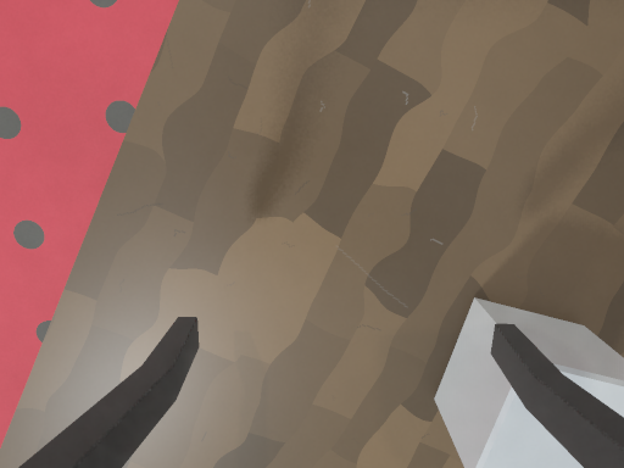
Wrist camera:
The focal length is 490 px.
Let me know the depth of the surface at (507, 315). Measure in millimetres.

That's 167 millimetres.

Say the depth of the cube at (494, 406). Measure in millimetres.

145 millimetres, roughly.

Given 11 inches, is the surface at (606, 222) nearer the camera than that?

Yes.

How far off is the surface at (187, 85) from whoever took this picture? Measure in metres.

I'd estimate 0.154 metres.

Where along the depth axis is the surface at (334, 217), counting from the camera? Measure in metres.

The surface at (334, 217) sits about 0.168 metres away.

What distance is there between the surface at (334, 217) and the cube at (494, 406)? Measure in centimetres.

They're about 7.6 centimetres apart.

